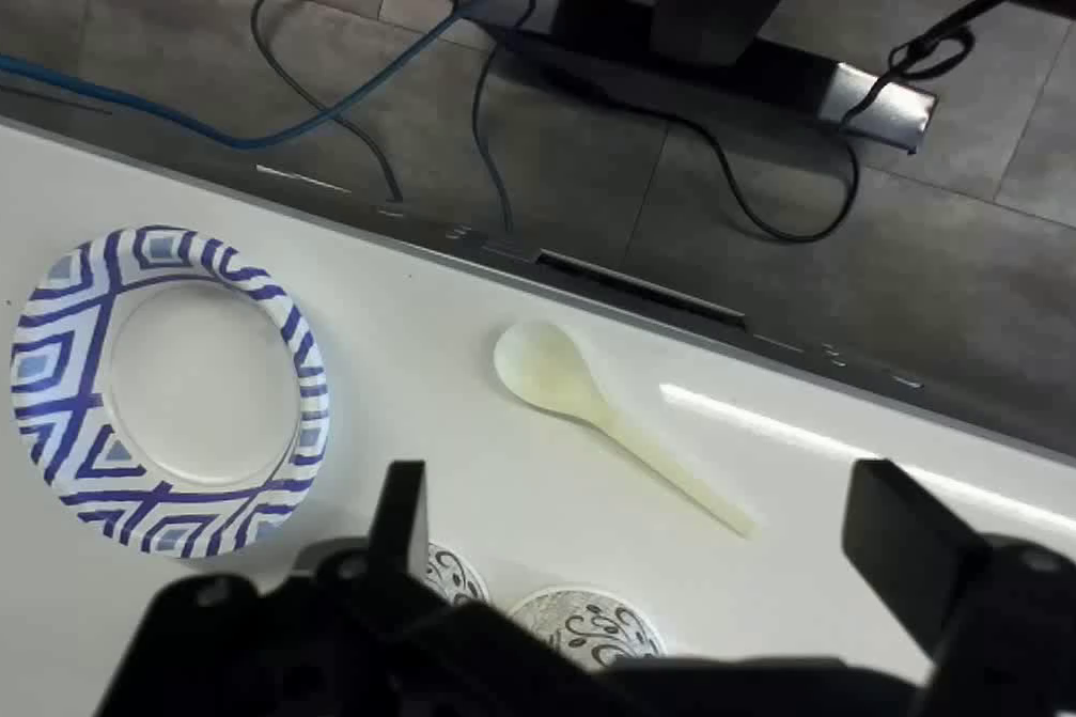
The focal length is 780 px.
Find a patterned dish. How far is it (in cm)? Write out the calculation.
Position in the image: (182, 514)
Endpoints: (102, 237), (237, 547)
Size in the image = √((237 − 102)² + (547 − 237)²) = 338 px
Actual size ≈ 14.8 cm
Depth = focal length × actual size ÷ size in the image = 780 × 14.8 ÷ 338 = 34.2 cm
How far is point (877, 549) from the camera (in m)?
0.147
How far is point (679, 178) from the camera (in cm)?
103.7
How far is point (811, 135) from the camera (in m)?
1.007
